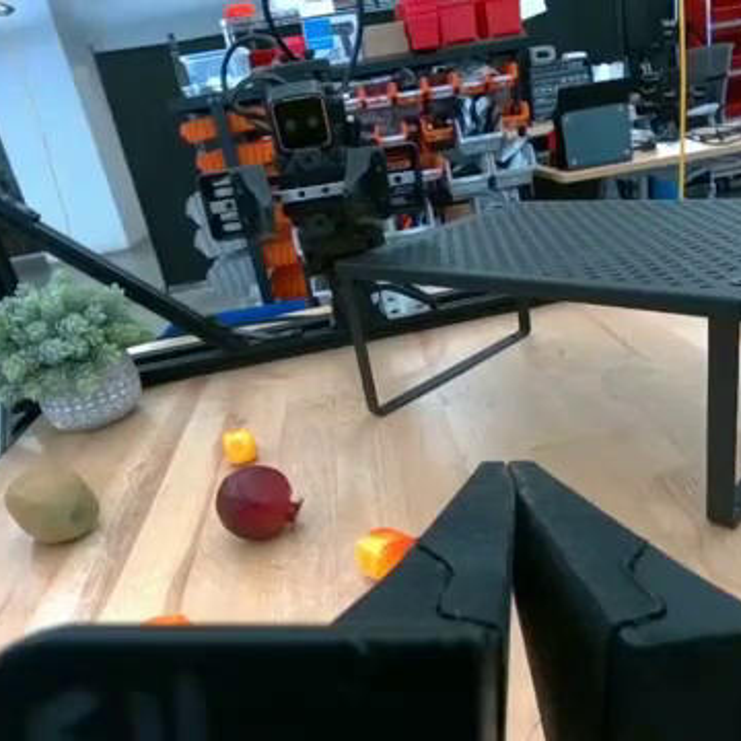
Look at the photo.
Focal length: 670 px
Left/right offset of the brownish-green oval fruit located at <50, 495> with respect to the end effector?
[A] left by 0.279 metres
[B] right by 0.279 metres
[A]
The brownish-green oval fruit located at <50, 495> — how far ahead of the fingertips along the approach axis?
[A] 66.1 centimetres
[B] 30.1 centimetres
[B]
